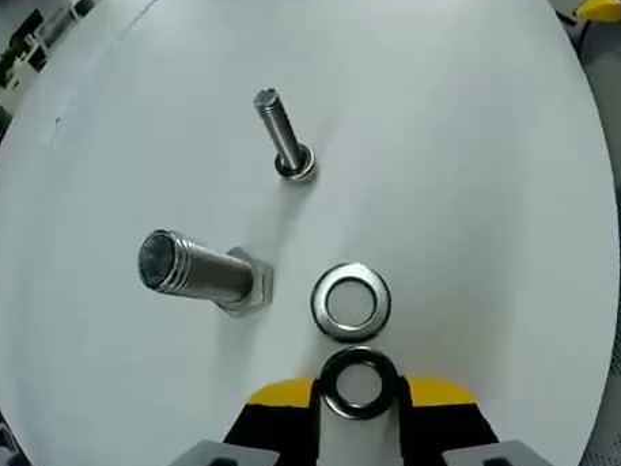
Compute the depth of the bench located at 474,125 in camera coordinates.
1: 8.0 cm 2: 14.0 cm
2
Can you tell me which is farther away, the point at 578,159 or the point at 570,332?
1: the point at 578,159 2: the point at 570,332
1
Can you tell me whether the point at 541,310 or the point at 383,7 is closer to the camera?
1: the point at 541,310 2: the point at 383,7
1
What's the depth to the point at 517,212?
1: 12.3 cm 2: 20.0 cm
1
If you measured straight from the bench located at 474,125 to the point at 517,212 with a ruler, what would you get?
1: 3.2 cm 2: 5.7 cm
2
